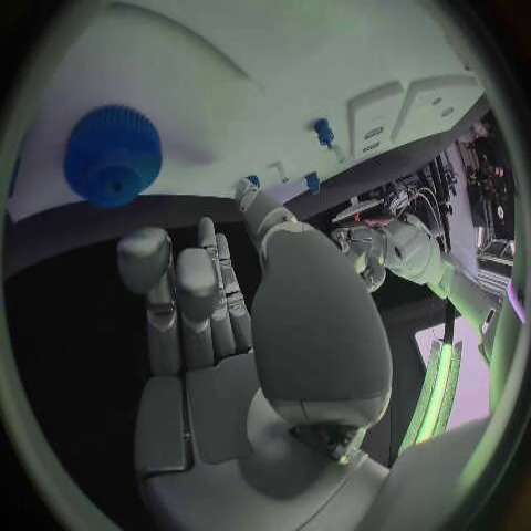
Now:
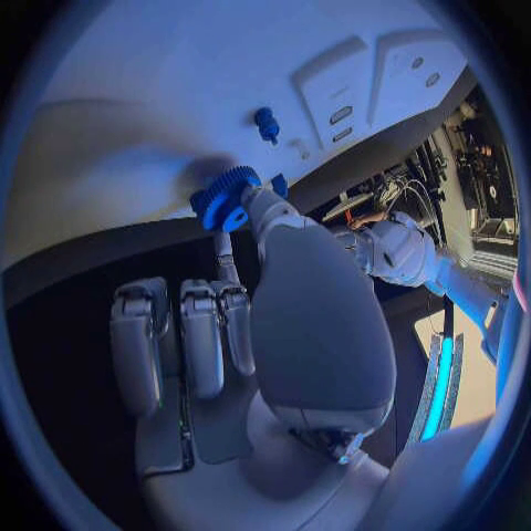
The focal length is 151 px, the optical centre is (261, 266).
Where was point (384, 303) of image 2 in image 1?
[384, 312]
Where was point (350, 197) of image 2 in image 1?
[360, 201]
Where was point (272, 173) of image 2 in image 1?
[309, 170]
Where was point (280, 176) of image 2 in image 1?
[314, 174]
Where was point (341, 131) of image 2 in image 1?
[371, 144]
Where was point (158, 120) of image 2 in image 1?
[251, 106]
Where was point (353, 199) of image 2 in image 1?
[363, 204]
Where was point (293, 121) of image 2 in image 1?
[339, 132]
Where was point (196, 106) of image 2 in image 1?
[281, 106]
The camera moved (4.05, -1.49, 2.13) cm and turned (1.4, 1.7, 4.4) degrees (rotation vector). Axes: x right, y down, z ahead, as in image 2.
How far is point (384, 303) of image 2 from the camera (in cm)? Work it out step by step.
Match in image 1: (384, 312)
Lens distortion: too large to triangulate
Depth ≈ 213.5 cm
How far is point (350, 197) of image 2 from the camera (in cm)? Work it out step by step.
Match in image 1: (360, 201)
Lens distortion: too large to triangulate
Depth ≈ 134.6 cm
